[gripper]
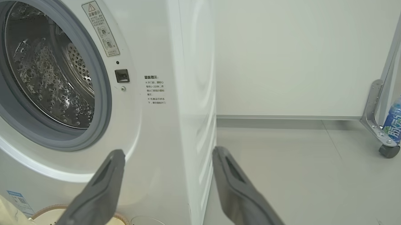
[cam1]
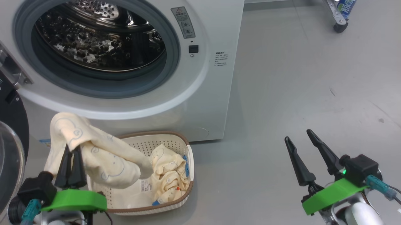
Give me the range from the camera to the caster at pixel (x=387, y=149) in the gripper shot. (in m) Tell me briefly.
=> 0.821 m or so.
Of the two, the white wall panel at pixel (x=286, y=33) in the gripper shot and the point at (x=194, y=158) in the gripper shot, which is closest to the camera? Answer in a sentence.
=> That's the point at (x=194, y=158) in the gripper shot.
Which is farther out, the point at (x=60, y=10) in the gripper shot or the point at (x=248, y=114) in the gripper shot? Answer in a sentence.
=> The point at (x=248, y=114) in the gripper shot is farther.
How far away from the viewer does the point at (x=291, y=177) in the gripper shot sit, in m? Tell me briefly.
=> Close to 0.769 m.
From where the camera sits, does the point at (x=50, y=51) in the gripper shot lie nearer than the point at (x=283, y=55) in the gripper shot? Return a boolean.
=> true
